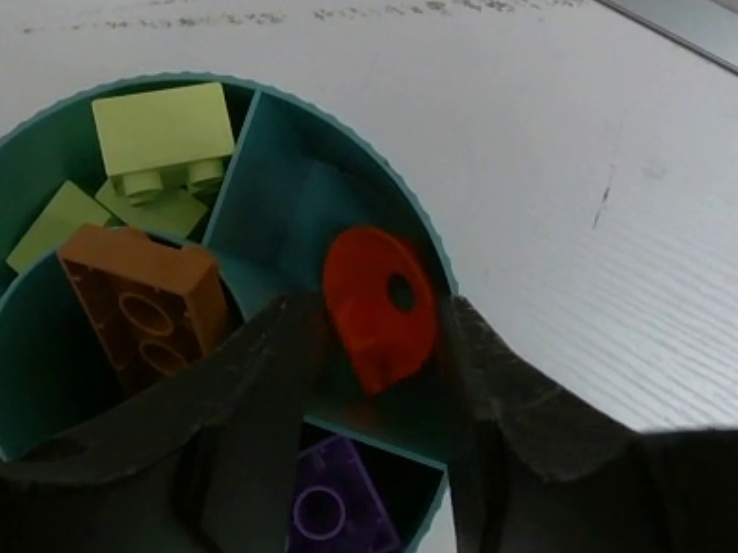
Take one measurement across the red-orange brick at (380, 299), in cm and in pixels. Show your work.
Physical size: about 4.8 cm
Edges: (347, 228), (415, 374)
Size in pixels = sqrt((415 - 347)^2 + (374 - 228)^2) = 161 px
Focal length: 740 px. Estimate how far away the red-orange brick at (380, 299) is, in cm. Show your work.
Distance = focal length * physical size / size in pixels = 740 * 4.8 / 161 = 22.1 cm
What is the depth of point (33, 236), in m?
0.224
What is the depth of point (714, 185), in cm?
26.9
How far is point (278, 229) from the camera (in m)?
0.236
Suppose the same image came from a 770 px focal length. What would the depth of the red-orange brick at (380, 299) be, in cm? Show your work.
Distance = focal length * physical size / size in pixels = 770 * 4.8 / 161 = 23.0 cm
